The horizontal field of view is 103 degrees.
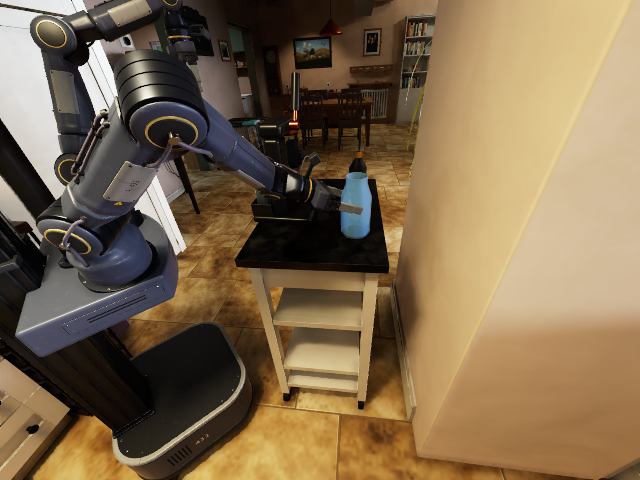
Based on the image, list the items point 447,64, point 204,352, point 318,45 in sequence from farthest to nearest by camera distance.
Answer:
point 318,45 → point 204,352 → point 447,64

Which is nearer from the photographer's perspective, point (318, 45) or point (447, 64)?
point (447, 64)

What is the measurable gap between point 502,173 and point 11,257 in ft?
3.40

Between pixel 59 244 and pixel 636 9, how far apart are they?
2.792 ft

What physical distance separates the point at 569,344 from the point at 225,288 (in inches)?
70.22

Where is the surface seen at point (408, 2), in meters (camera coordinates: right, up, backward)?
(1.867, 5.010, -5.369)

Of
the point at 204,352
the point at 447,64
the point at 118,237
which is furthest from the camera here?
the point at 204,352

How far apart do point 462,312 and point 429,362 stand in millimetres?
349

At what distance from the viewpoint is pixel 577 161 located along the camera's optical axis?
0.35 meters

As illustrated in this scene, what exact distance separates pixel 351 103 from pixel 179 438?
485.1 centimetres

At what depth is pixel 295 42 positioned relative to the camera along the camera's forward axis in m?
5.97

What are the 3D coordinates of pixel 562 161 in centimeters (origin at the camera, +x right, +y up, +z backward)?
(33.5, 10.8, -35.2)

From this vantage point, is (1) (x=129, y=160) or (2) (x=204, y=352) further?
(2) (x=204, y=352)

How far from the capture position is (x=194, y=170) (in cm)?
418.8

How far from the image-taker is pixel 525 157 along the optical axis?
16.21 inches

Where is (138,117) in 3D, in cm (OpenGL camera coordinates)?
(-20.5, 13.8, -28.7)

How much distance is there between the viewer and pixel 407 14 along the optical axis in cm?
547.5

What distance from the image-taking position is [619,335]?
518 millimetres

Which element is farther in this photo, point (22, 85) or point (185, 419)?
point (22, 85)

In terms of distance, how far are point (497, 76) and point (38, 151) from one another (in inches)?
72.72

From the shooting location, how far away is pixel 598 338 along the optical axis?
0.53 meters

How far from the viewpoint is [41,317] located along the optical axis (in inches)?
20.35

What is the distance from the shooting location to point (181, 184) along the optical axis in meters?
3.38
